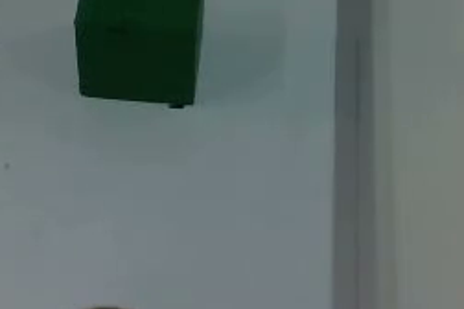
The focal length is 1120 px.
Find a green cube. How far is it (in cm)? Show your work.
Location: (139, 22)
Edges: (76, 18), (201, 29)
Apparent size = √((201 − 76)² + (29 − 18)²) = 125 px
Real size ≈ 5.0 cm
Depth = focal length × real size / apparent size = 1120 × 5.0 / 125 = 44.8 cm
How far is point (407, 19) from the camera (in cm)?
52.5
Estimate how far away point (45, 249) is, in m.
0.437
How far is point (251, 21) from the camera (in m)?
0.521
